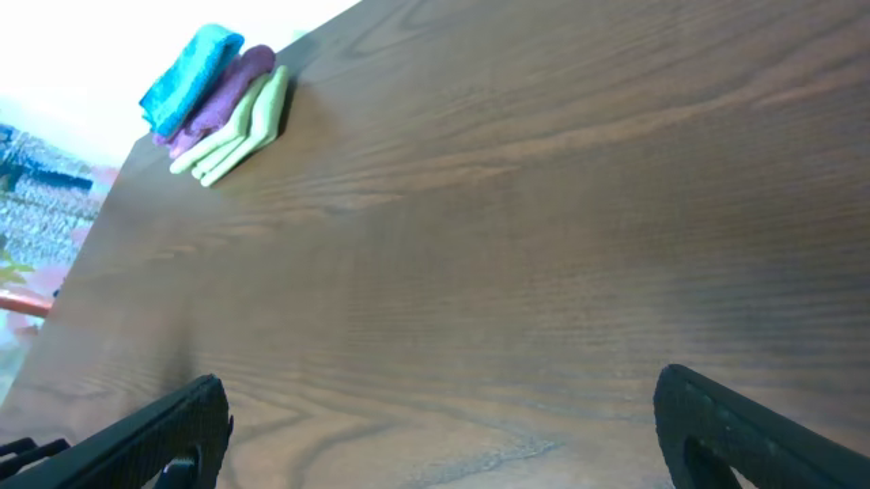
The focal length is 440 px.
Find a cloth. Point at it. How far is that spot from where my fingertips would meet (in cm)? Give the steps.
Where the fingertips would meet: at (429, 404), depth ≈ 9.5 cm
Cloth: at (170, 99), depth ≈ 54.5 cm
Forward = object depth - fingertip depth = 54.5 - 9.5 = 45.0 cm
Right of the fingertips ≈ -32.4 cm
Down from the fingertips ≈ -21.3 cm
Total distance = √(forward² + right² + down²) = √(45.0² + (-32.4)² + (-21.3)²) = 59.4 cm
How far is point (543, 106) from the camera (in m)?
0.326
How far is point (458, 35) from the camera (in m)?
0.428
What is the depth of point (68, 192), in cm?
108.8
